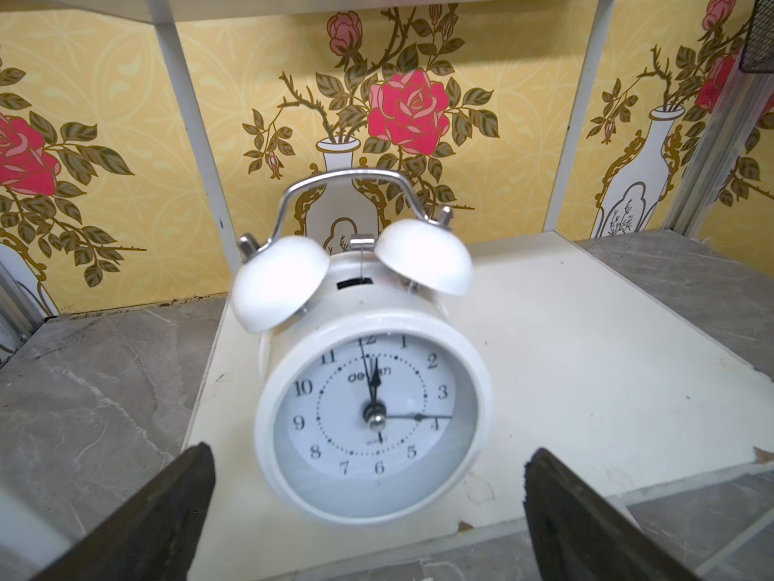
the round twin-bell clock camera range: 10.1 centimetres
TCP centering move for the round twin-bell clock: 0.4 centimetres to the right, then 0.7 centimetres up
